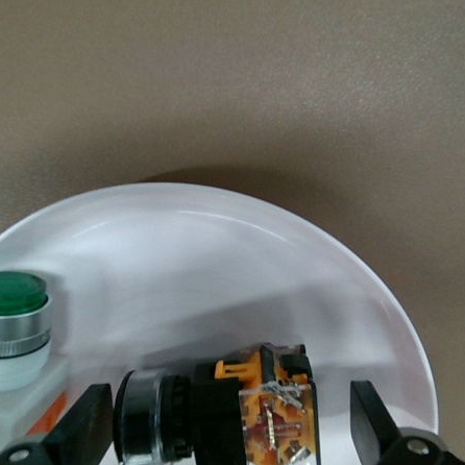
(1) Where in the image do you see a green-capped switch, and how far from the camera (in mm)? Answer in JSON.
Solution: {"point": [3, 329], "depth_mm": 125}
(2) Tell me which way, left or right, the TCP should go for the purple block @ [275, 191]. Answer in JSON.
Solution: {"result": null}
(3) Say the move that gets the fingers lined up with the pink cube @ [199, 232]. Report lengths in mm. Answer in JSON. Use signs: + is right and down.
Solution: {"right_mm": null, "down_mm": null}
